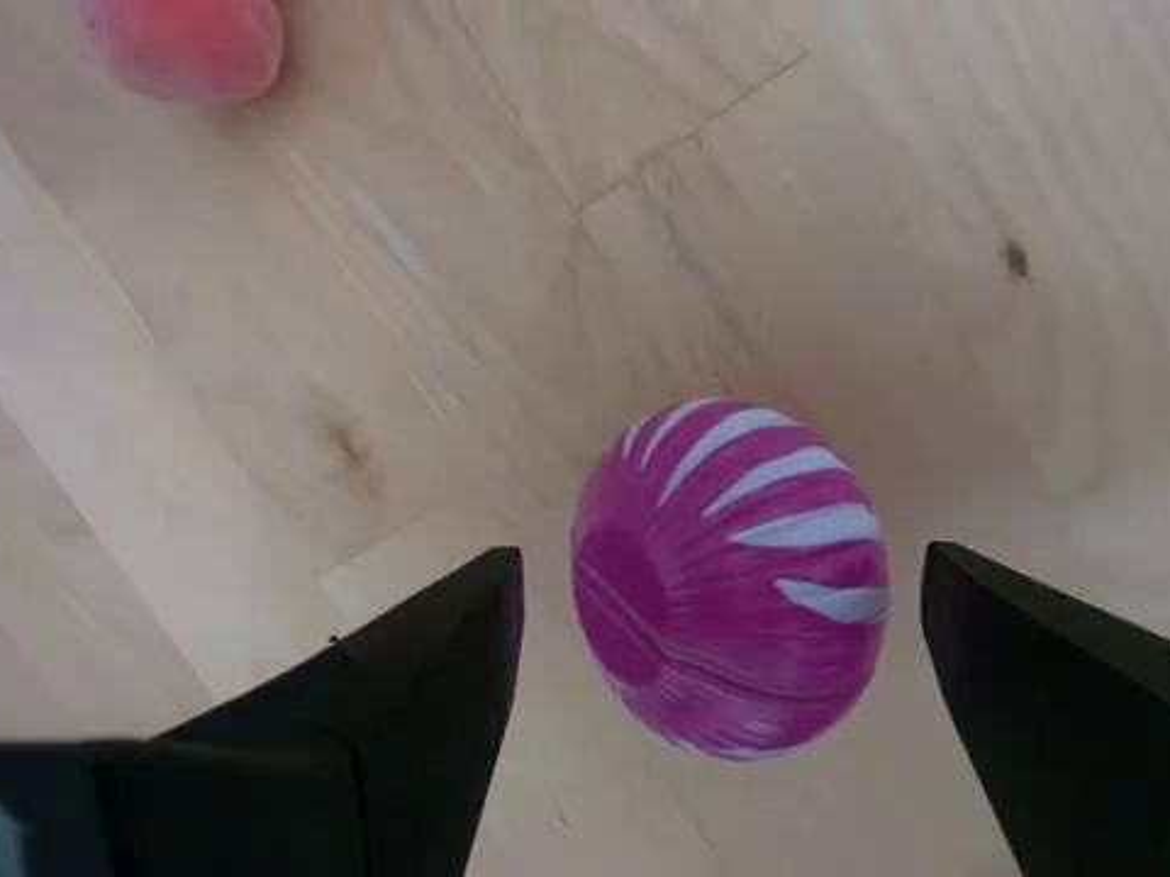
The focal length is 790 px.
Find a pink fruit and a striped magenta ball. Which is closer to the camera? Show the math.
Pink fruit: at (193, 49), depth ≈ 12.7 cm
Striped magenta ball: at (730, 576), depth ≈ 10.2 cm
Comparison: 10.2 < 12.7
Answer: striped magenta ball
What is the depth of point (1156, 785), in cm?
6.3
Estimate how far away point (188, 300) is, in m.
0.165
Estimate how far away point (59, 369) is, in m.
0.178
